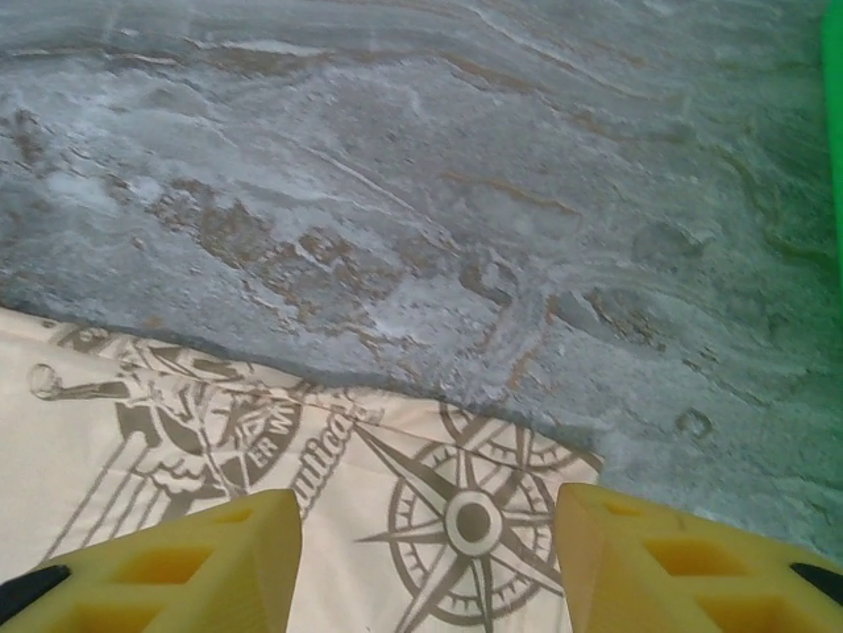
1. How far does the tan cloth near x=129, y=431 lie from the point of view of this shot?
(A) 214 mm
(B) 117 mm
(A)
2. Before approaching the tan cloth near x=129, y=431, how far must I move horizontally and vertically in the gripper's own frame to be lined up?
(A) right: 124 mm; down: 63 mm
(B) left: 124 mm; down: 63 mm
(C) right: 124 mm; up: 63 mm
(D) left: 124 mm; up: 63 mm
(B)
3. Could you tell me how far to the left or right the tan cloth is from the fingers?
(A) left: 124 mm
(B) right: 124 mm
(A)
